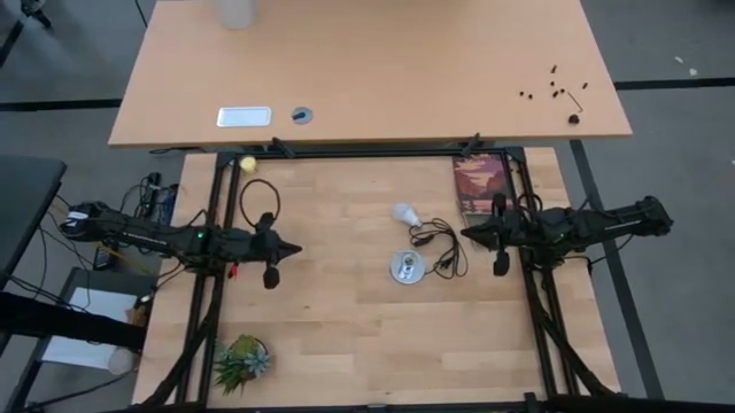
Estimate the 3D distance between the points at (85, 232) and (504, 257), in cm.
88.8
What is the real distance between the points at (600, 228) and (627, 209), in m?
0.09
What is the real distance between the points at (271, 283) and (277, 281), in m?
0.01
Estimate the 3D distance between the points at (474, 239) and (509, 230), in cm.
9.8
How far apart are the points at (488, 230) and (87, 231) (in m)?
0.87
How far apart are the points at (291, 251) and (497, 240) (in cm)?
50.3
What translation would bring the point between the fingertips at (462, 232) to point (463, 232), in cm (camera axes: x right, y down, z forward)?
0.1, -0.1, -0.7
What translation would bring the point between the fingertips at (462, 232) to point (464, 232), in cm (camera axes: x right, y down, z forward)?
0.3, -0.1, -0.8
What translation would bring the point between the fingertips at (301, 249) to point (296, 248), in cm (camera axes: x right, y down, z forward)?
-1.0, -0.4, -1.2
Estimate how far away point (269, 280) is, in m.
0.86
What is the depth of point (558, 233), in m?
0.72
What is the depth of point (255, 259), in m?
0.89
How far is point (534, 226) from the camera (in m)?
0.81
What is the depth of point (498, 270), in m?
0.78
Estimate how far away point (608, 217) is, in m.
0.81
